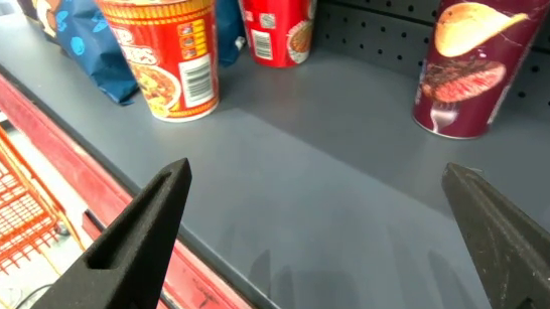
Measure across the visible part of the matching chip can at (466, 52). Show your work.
True size ≈ 6.7 cm
Opposite edges: (432, 36), (513, 76)
Apparent size = √((513 − 432)² + (76 − 36)²) = 90 px
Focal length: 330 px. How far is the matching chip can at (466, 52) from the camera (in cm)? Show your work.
Distance from the camera = focal length × true size ÷ apparent size = 330 × 6.7 ÷ 90 = 24.6 cm
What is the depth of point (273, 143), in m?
0.272
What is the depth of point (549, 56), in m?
0.276
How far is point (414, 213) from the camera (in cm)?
22.8
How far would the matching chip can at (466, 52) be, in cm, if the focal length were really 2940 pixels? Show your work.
Distance from the camera = focal length × true size ÷ apparent size = 2940 × 6.7 ÷ 90 = 218.9 cm
